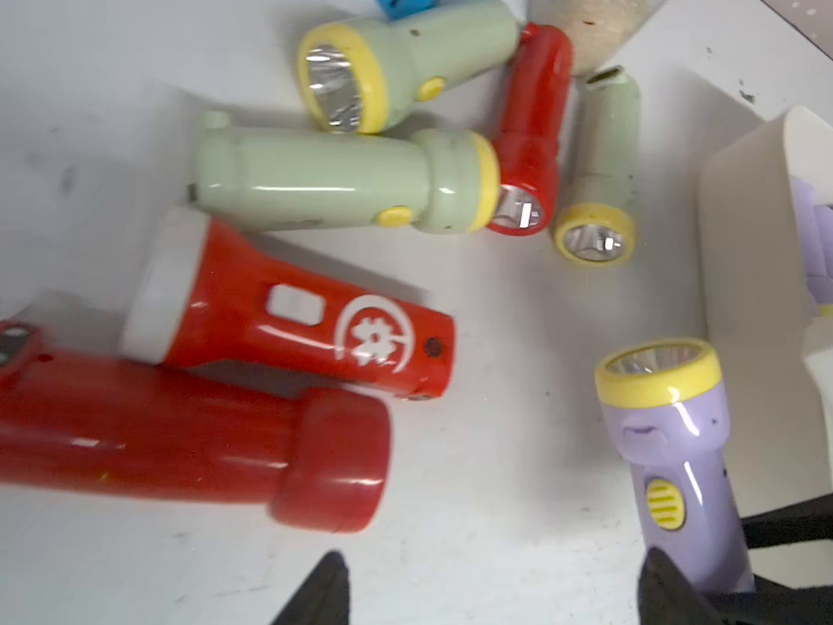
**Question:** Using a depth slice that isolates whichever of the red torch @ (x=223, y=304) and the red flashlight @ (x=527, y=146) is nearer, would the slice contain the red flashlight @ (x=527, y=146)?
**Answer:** no

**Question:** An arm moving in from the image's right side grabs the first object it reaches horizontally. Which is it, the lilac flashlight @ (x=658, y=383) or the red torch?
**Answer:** the lilac flashlight

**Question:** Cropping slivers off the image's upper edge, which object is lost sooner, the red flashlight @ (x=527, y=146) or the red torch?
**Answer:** the red flashlight

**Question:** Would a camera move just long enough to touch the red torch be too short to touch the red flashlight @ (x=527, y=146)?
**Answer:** yes

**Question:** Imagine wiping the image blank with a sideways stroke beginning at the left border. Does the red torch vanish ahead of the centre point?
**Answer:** yes

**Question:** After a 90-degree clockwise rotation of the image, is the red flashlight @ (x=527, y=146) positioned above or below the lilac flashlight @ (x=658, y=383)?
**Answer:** above

